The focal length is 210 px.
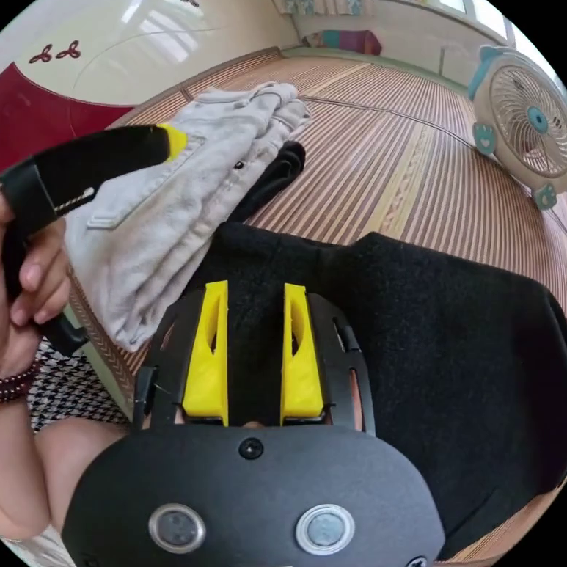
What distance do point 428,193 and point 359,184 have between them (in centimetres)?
10.9

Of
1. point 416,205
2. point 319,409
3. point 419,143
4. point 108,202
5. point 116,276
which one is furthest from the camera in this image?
point 419,143

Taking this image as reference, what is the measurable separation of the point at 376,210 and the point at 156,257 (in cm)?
25.3

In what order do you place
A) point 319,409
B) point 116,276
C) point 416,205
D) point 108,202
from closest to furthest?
point 319,409
point 116,276
point 108,202
point 416,205

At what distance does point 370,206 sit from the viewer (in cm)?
24.6

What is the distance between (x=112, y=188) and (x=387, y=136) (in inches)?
18.36

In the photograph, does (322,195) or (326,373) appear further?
(322,195)

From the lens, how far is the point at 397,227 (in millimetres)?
230

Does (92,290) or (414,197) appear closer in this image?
(92,290)

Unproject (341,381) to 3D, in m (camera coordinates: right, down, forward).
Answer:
(0.022, 0.035, 0.069)

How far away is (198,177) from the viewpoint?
0.161 metres

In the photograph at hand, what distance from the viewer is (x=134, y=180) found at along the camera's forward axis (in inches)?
7.14

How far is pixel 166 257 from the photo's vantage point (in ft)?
0.498

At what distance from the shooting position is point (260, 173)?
7.75 inches

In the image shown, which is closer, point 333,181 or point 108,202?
point 108,202

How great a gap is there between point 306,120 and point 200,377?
1.149 ft

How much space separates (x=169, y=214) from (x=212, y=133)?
0.375ft

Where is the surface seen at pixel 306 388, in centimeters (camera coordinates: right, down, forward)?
(0.9, 3.7, 6.7)

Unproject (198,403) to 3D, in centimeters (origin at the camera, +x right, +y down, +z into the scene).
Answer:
(-2.8, 4.0, 5.7)

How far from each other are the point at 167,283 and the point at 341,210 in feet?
0.711

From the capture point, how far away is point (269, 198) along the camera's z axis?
26.7 cm

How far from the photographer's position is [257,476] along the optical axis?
3.7 centimetres

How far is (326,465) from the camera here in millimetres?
40
